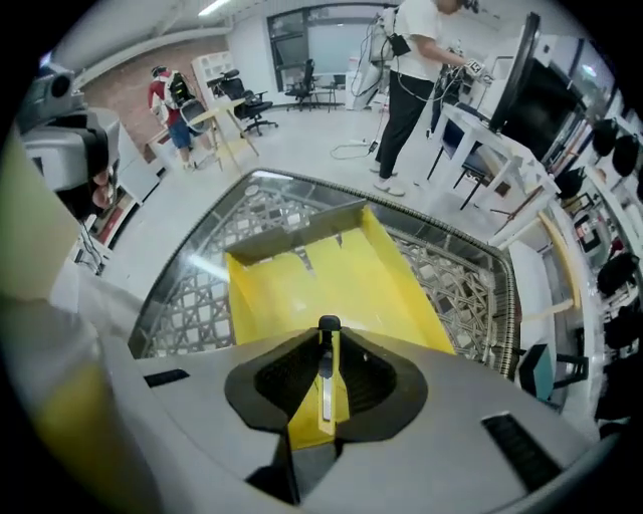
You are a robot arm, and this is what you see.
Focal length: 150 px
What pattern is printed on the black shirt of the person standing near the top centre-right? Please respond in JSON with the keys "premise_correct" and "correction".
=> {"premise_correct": false, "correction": "The person's shirt is white, not black; the trousers are black."}
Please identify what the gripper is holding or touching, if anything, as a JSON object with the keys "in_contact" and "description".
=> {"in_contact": true, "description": "a slim upright object with yellow and pale grey parts and a dark top, seemingly held between the black fingers"}
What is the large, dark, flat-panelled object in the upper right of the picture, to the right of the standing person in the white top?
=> A monitor or television screen
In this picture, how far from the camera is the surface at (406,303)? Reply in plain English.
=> The distance between the lens and the surface at (406,303) is 18.3 cm.
